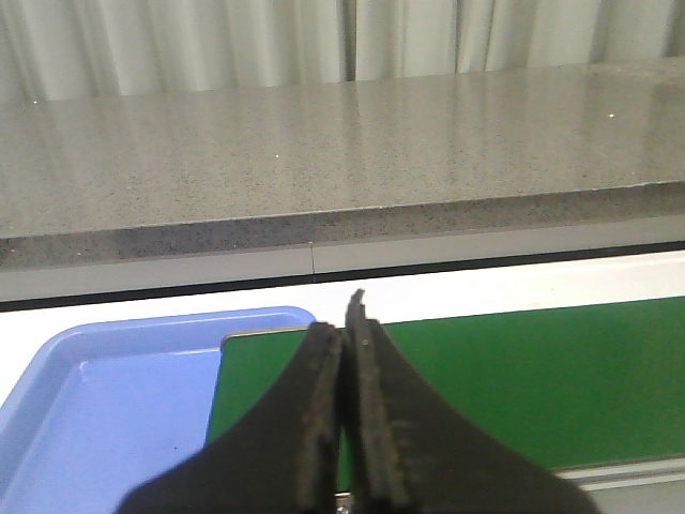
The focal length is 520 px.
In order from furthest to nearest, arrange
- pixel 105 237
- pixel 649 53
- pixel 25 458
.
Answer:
pixel 649 53 > pixel 105 237 > pixel 25 458

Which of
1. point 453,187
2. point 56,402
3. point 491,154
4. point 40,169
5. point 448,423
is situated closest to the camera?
point 448,423

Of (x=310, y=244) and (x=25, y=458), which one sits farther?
(x=310, y=244)

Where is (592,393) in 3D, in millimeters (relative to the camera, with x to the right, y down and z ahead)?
(169, 109, 359)

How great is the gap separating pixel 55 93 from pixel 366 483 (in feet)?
4.178

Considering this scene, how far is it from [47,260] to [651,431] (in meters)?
0.581

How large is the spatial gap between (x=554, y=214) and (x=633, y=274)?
0.111m

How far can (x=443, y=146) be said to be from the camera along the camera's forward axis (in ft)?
2.441

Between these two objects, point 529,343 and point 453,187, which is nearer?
point 529,343

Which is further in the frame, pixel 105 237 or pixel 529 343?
pixel 105 237

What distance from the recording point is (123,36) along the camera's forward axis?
3.590 ft

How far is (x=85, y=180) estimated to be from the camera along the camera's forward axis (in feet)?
2.304

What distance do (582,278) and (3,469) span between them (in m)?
0.577

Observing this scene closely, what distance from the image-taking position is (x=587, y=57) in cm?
115.7

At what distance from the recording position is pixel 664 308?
42.9 cm

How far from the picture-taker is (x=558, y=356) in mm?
392

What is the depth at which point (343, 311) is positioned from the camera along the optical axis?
0.567m

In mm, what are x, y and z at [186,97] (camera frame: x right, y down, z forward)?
(-328, -283, 1104)

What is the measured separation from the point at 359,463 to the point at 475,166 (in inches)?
24.35

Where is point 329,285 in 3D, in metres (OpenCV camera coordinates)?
(-0.017, 0.061, 0.612)

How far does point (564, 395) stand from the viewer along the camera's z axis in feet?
1.179

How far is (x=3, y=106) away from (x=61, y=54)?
0.576 ft

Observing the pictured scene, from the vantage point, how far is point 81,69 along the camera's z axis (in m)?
1.145
